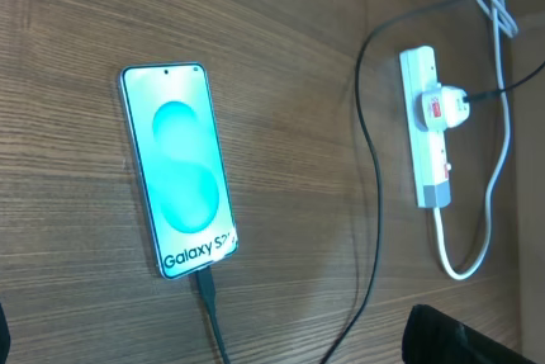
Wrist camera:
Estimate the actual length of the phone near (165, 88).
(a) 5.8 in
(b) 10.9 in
(a)
